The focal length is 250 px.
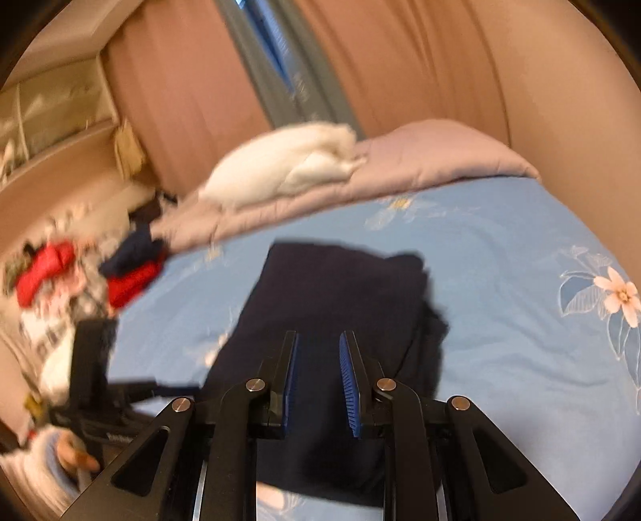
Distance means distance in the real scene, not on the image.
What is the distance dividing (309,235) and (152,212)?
1.04 meters

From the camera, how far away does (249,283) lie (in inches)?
19.25

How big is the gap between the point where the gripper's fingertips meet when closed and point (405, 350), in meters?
0.11

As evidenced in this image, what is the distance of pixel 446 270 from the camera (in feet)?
1.03

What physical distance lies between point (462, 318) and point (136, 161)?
1676 mm

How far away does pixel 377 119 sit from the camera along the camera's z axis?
102.1 cm

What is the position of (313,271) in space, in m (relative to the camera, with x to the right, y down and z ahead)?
(-0.010, -0.003, 0.321)

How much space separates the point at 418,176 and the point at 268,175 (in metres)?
0.40

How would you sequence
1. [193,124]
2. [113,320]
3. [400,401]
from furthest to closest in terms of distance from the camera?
[193,124] > [113,320] > [400,401]

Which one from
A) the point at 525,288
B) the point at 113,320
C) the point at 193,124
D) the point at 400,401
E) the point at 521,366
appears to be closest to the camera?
the point at 400,401

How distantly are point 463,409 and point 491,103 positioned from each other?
140.0 centimetres

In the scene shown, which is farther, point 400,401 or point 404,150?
point 404,150

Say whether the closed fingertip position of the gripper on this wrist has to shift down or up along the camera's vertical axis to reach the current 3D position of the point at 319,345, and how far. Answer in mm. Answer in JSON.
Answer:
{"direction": "down", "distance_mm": 35}

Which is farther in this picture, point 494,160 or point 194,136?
point 194,136

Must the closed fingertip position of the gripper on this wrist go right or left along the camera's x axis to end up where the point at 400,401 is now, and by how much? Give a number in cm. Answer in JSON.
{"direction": "right", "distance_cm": 2.4}

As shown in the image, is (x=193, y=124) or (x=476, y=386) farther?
(x=193, y=124)

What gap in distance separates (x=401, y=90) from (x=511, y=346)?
3.922 feet

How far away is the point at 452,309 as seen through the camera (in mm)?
261

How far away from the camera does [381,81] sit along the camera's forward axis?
0.88 meters

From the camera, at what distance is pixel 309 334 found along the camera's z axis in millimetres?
252

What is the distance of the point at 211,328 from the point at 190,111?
3.975ft

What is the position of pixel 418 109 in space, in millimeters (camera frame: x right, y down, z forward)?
(480, -801, 938)

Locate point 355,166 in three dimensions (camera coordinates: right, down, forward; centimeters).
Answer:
(9.3, -27.8, 59.7)

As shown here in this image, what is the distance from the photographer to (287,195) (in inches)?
25.99

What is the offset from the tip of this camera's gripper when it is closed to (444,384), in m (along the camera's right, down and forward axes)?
(0.117, 0.070, 0.066)

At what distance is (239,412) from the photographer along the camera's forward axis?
2.49 inches

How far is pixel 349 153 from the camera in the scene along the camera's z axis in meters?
0.60
